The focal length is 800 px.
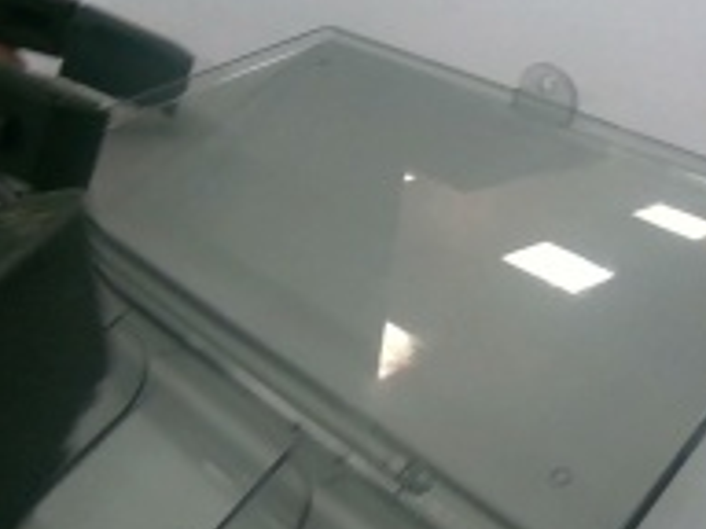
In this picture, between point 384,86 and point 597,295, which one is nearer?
point 597,295

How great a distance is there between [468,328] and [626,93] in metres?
0.093

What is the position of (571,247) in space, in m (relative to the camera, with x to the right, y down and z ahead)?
(0.056, -0.004, 0.201)

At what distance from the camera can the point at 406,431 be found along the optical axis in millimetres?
181

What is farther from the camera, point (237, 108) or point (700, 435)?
point (237, 108)

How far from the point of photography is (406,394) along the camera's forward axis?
186 millimetres

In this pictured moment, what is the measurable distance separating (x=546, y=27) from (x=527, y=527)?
0.551 feet

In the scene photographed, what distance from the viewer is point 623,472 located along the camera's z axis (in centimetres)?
16.2

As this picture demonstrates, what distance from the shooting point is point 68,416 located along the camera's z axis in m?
0.082

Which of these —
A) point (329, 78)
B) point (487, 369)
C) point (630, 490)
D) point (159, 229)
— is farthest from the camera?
point (329, 78)

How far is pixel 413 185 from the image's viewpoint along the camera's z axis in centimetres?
22.9

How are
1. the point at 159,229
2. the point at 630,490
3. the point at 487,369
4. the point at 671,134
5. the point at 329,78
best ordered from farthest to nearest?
the point at 329,78, the point at 159,229, the point at 671,134, the point at 487,369, the point at 630,490

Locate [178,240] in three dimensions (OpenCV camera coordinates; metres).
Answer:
(-0.050, -0.007, 0.238)

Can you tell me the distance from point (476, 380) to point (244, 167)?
0.357ft

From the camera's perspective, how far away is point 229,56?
29.3cm

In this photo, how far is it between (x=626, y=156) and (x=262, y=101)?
0.123 m

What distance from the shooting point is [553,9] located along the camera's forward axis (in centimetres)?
26.4

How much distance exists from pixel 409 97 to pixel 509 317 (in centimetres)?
9.3

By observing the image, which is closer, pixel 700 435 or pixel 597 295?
pixel 700 435

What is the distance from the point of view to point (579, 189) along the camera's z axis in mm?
212

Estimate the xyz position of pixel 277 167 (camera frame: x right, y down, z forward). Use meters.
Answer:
(-0.022, -0.030, 0.249)

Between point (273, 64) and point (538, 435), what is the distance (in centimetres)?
16.9

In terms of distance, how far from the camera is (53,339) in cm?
8.0
